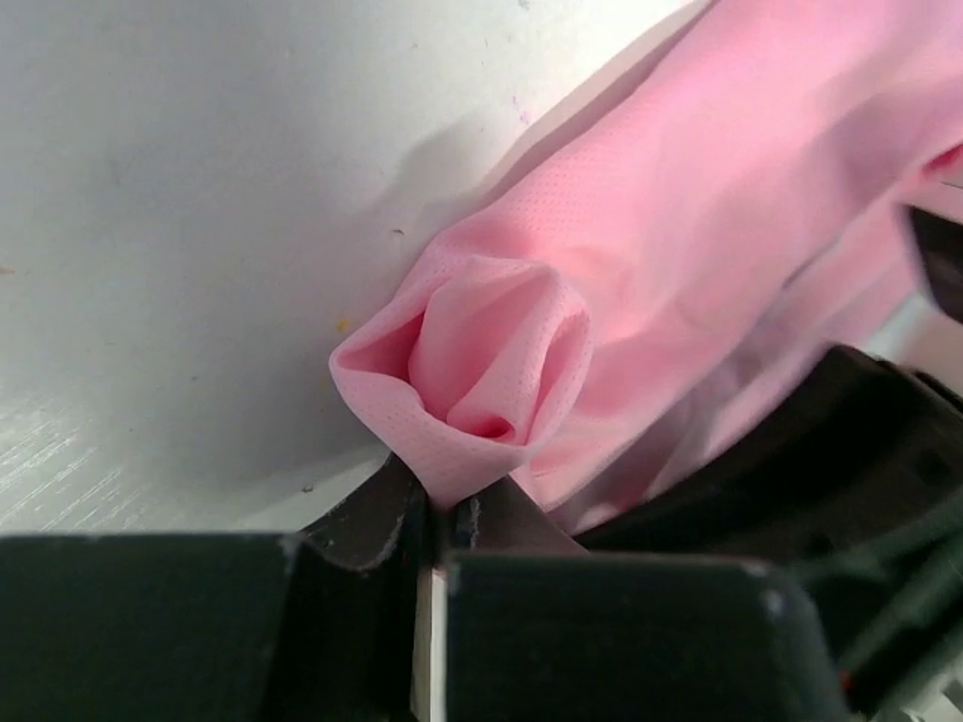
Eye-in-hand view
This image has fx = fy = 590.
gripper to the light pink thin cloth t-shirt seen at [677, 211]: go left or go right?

I'm going with right.

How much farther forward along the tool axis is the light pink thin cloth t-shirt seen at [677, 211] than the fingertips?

Around 2.0 in to go.

